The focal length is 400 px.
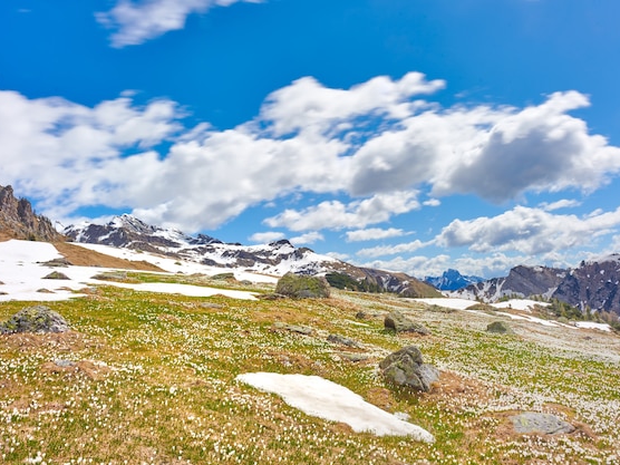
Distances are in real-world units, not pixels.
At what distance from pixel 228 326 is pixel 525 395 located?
25151 millimetres

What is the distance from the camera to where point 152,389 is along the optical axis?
1797cm

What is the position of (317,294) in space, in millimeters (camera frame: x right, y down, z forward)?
(1380, 12519, 79600)

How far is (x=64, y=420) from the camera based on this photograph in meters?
13.7

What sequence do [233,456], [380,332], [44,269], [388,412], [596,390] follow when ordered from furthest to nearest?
[44,269]
[380,332]
[596,390]
[388,412]
[233,456]

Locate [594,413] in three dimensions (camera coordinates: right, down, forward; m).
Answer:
(17.53, 11.18, 25.19)

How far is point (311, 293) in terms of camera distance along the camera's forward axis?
79.3m

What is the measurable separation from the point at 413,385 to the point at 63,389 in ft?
62.7

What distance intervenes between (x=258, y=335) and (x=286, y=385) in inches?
541

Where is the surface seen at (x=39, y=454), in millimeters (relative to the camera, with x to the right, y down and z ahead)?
(-7746, 6374, 11293)

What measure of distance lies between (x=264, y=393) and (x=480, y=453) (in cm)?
1013

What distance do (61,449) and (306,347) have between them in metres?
22.7

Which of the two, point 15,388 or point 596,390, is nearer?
point 15,388

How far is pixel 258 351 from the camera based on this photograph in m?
29.1

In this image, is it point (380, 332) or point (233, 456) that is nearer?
point (233, 456)

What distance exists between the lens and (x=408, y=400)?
2335 cm

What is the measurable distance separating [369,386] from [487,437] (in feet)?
24.0

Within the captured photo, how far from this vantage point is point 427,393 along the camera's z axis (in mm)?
25003

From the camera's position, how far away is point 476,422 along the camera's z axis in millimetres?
21053

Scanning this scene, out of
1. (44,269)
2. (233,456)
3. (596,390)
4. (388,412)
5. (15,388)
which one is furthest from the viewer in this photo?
(44,269)

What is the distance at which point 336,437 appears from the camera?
16.4 metres

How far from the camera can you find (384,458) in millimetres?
15091
